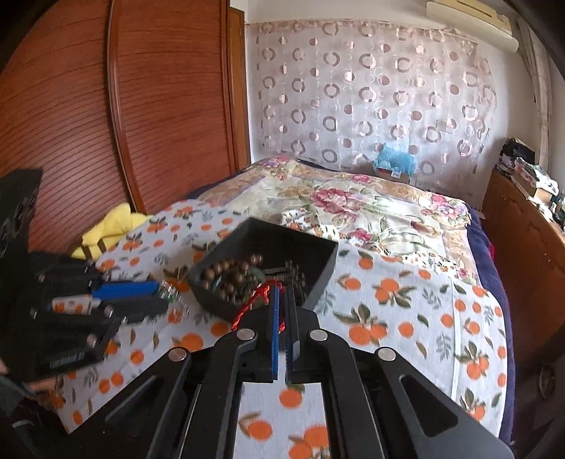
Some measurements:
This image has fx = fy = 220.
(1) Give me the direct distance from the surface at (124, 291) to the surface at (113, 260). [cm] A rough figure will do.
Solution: 27 cm
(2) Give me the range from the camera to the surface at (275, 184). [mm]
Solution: 1199 mm
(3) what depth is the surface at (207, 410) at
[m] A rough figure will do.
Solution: 0.04 m
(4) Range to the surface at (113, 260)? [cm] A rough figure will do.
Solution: 32 cm
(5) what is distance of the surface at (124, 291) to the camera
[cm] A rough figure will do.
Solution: 13 cm
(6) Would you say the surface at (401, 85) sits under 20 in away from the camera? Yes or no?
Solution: no
